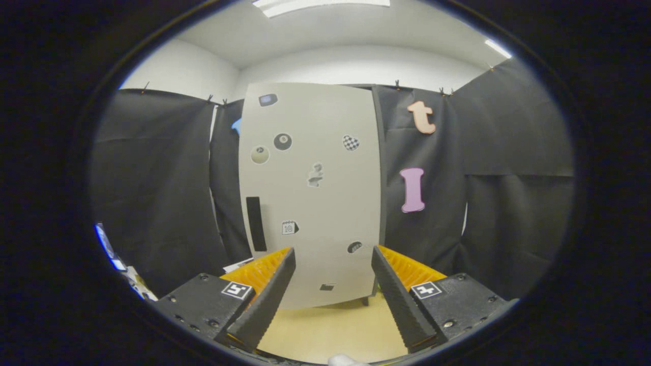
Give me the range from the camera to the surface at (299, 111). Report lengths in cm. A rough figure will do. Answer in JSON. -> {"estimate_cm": 35}
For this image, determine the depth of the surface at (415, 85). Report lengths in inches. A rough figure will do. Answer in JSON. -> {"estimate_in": 36}
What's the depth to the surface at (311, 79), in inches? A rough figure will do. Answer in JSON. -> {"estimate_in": 42}
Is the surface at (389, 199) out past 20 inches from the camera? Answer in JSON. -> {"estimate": true}
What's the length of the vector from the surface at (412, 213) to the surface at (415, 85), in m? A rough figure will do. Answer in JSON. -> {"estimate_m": 1.11}
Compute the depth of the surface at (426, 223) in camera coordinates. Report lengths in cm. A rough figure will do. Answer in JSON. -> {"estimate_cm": 94}
